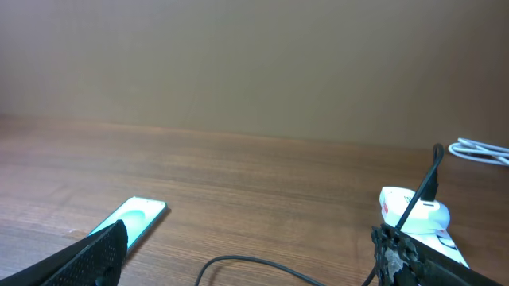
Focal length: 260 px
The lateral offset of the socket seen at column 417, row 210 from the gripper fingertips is 0.198 meters to the right.
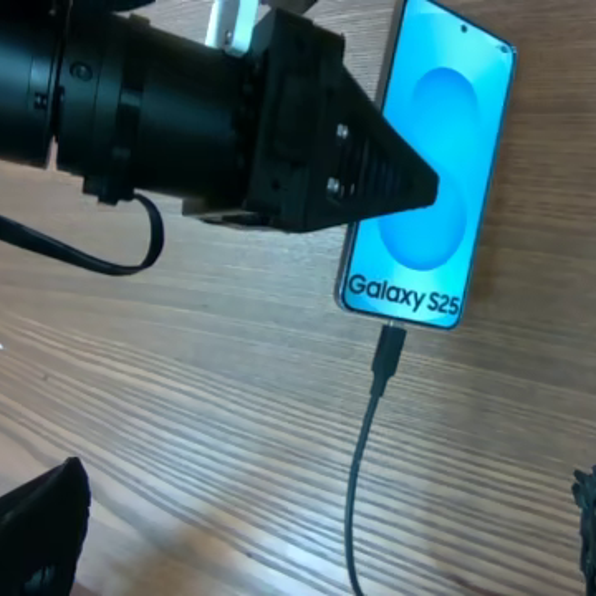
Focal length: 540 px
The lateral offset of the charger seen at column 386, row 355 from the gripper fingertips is 0.026 meters to the right.
